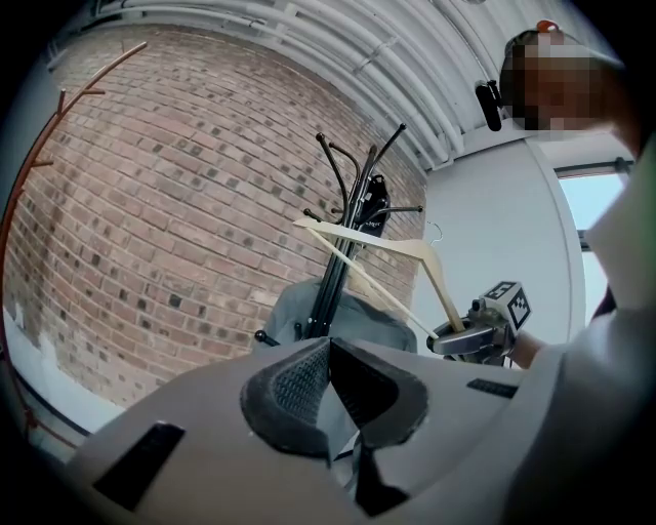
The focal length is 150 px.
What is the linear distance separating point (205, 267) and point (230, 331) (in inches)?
9.81

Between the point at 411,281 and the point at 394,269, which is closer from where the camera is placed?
the point at 394,269

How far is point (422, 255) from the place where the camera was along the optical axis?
10.67 inches

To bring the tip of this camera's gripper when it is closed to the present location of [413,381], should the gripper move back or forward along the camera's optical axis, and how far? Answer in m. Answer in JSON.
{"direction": "back", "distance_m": 0.064}

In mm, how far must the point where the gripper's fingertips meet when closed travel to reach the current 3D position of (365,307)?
290

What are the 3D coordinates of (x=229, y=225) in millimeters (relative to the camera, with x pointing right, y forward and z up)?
(-362, 494, 135)

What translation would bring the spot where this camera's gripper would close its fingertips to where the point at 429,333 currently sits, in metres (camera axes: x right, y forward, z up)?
(0.158, 0.107, -0.065)

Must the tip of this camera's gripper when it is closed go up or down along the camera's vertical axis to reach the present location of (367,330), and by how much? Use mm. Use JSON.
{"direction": "down", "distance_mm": 116}

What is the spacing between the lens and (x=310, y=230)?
0.279 meters

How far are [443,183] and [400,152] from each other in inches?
21.37

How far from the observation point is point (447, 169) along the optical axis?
1.219 meters

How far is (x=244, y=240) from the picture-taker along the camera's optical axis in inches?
20.64

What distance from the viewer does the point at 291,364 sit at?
6.7 centimetres

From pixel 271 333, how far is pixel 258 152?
715 mm

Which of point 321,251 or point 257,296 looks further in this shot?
point 321,251

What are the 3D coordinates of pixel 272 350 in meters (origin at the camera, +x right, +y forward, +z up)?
(-0.034, 0.082, -0.052)

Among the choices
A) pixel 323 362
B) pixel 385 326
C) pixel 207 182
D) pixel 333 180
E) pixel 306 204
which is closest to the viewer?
pixel 323 362

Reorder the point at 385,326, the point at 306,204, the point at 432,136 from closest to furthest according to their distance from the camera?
the point at 385,326 < the point at 306,204 < the point at 432,136

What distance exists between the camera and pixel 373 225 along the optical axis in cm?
58.3

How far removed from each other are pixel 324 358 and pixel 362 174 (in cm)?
52.7

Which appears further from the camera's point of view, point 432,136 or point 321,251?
point 432,136

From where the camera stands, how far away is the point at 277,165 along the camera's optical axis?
585mm

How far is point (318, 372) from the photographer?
0.088 metres

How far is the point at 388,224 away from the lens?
3.155 feet

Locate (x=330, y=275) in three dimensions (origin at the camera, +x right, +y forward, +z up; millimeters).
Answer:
(3, 375, -32)

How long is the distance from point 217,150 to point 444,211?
1.609m

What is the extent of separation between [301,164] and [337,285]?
598mm
